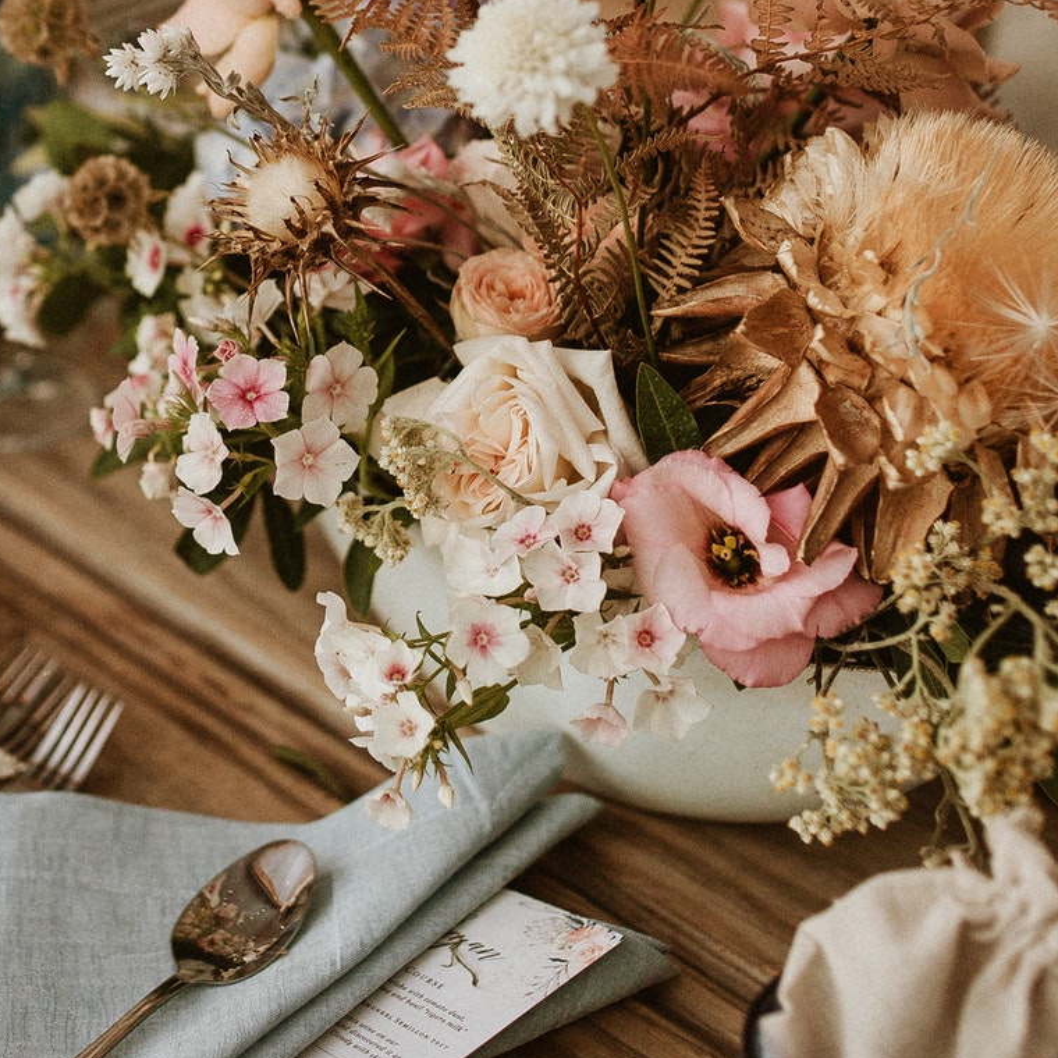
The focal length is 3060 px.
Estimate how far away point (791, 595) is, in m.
1.006
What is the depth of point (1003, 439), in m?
1.007
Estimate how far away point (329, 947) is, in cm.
107.0
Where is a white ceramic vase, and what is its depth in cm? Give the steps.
Pixel: (653, 766)
Opposite edges: (329, 521), (806, 794)
Size in pixels = sqrt((806 - 329)**2 + (794 - 521)**2) = 550 px
Real size ~ 20.4 cm
Depth = focal length * real size / size in pixels = 3060 * 20.4 / 550 = 113.5 cm
